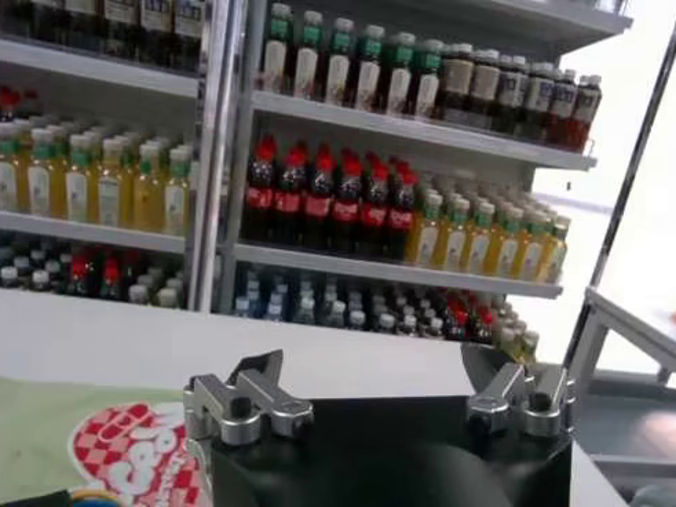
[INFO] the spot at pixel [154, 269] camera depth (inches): 49.6
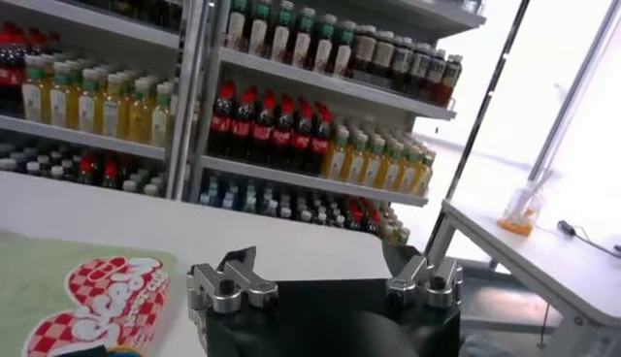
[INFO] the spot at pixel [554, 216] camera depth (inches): 87.9
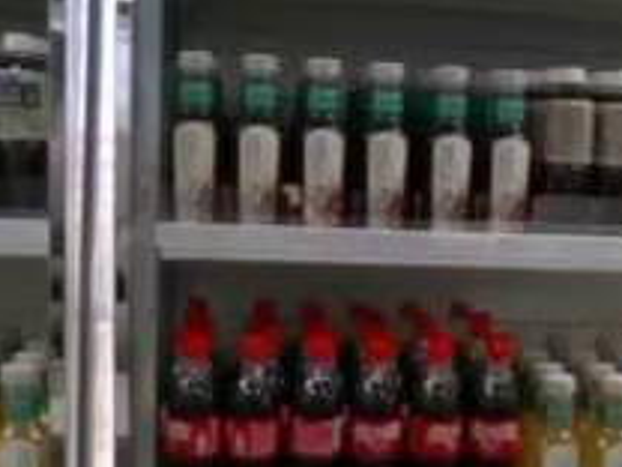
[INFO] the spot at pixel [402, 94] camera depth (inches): 46.3
